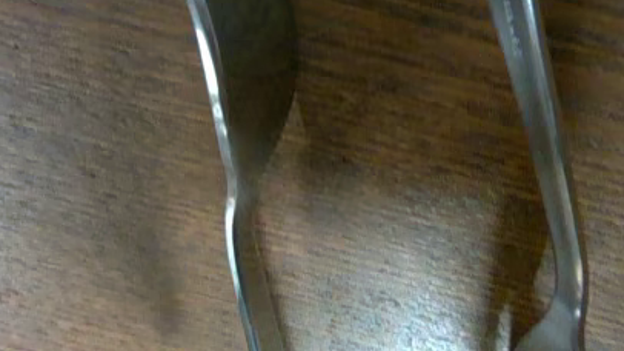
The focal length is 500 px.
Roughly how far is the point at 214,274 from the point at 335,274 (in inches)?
0.98

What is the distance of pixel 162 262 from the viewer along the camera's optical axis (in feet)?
0.33

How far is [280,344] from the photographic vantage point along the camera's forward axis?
0.344ft

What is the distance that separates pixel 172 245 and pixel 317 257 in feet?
0.10

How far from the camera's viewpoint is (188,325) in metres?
0.10

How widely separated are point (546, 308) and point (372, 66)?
0.194ft

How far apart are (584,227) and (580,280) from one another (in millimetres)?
11

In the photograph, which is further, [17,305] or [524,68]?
[17,305]

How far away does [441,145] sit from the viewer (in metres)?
0.09

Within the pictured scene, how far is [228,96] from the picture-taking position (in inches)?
3.39

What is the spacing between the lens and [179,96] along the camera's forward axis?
0.09 metres

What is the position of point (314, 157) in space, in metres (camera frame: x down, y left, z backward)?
(-0.003, 0.000, -0.092)

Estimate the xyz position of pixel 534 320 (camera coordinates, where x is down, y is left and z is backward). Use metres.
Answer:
(0.029, -0.045, -0.098)

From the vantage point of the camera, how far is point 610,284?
94 millimetres

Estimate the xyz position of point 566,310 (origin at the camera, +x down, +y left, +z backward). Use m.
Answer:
(0.026, -0.050, -0.094)

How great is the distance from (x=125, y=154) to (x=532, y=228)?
78mm

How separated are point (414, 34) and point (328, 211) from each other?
1.39 inches

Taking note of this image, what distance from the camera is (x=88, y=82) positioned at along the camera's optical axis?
0.09m

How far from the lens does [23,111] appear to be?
0.311 ft

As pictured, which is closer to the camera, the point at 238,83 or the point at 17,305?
the point at 238,83
